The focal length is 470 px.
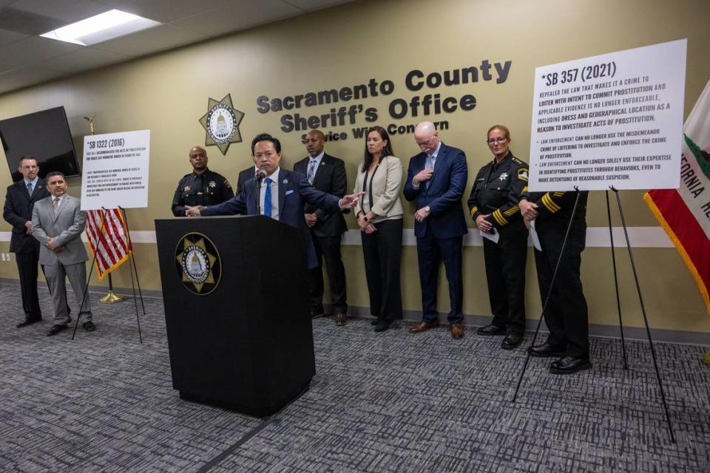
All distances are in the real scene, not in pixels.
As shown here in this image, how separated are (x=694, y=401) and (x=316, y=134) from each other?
3474 millimetres

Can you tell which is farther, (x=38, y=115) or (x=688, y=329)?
(x=38, y=115)

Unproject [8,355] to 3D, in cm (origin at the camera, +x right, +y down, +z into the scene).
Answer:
(-296, 102, 404)

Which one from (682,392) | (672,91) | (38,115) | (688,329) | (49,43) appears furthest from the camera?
(38,115)

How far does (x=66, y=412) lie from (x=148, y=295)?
3.48 m

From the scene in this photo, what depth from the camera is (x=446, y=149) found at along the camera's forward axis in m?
3.92

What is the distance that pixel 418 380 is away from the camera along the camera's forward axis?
3.01 m

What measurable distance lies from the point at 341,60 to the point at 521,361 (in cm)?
310

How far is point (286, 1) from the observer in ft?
13.9

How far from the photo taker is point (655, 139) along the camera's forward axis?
2271mm

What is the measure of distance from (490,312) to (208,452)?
8.62 feet

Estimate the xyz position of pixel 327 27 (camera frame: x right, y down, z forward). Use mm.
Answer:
(-266, -2006, 4531)

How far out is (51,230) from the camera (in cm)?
455

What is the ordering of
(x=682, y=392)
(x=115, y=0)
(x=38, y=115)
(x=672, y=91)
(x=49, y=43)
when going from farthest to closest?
1. (x=38, y=115)
2. (x=49, y=43)
3. (x=115, y=0)
4. (x=682, y=392)
5. (x=672, y=91)

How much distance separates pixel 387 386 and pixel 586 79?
207 cm

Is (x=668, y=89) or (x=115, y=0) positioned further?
(x=115, y=0)

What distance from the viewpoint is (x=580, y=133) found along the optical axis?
248 centimetres

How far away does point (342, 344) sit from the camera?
381 cm

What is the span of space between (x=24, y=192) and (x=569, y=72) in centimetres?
531

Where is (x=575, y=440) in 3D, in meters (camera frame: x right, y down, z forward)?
(1.03, 0.95, 2.20)

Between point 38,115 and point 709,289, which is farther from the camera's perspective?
point 38,115

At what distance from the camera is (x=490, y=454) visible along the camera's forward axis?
2.13 m

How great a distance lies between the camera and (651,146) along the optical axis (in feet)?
7.49
